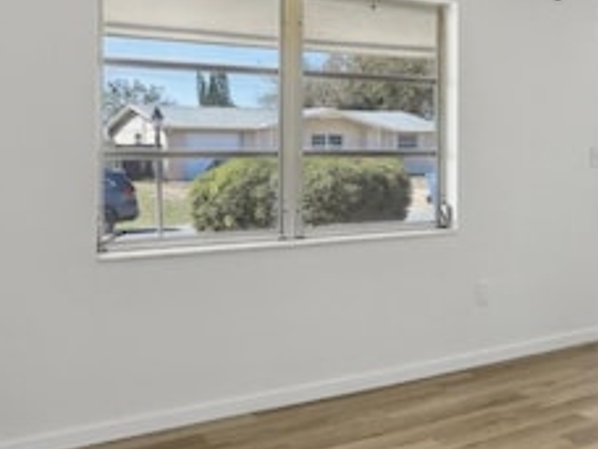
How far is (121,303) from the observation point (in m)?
3.80

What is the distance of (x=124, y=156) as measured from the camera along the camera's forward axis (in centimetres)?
389

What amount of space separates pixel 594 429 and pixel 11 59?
303 cm

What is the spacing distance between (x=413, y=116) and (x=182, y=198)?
4.63ft

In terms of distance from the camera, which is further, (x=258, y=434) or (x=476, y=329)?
(x=476, y=329)

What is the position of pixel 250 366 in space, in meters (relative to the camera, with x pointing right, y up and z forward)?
(-0.21, -0.69, 4.09)

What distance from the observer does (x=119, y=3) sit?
3831 mm

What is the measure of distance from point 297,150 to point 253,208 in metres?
0.38

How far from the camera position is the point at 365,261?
433 centimetres

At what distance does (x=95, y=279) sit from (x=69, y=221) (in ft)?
0.92

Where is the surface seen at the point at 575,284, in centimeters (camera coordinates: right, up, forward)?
(183, -40, 502)

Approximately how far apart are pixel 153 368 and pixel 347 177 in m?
1.39

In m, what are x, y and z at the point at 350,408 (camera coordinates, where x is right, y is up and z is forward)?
(0.28, -0.91, 4.08)

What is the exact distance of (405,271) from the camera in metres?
4.44

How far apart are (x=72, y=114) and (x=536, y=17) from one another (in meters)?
2.80

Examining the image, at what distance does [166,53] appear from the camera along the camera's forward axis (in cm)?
393

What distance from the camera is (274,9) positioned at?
411cm

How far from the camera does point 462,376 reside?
14.8ft

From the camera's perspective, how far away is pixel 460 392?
4.22 meters

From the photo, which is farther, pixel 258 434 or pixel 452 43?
pixel 452 43
